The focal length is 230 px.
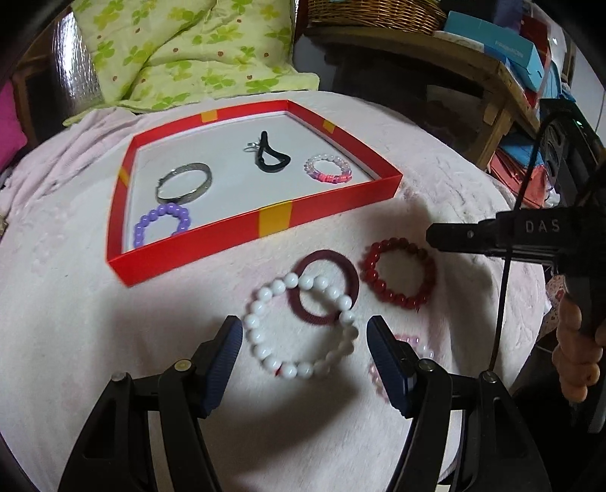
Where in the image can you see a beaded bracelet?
(163,223)

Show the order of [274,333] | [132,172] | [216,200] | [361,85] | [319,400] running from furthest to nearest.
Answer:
[361,85] → [132,172] → [216,200] → [274,333] → [319,400]

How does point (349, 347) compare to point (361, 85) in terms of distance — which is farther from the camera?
point (361, 85)

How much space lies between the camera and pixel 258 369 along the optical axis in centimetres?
12.1

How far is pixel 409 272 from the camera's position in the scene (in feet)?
0.56

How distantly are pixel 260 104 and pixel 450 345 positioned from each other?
407 mm

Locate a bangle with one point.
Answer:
[185, 182]

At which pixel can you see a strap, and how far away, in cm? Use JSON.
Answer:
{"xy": [272, 159], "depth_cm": 24.1}

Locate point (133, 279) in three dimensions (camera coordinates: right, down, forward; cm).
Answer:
(-12.2, 1.4, 13.6)

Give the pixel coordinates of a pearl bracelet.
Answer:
[303, 329]

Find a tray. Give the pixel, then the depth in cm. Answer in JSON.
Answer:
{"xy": [329, 201], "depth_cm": 18.1}

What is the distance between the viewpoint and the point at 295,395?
0.11 meters

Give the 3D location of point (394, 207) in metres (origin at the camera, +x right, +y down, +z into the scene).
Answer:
(0.093, -0.053, 0.219)

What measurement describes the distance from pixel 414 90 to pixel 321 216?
86.4 cm

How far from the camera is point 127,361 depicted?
10.9 cm

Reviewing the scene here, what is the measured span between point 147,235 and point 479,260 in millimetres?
312

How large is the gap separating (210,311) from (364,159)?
0.735 ft

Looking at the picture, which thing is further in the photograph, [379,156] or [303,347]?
[379,156]

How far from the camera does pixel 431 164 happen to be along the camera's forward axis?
1.015ft

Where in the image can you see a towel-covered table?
(75, 310)

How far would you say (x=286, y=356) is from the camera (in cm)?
12.7

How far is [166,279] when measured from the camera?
0.483ft

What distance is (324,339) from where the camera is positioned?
0.440ft
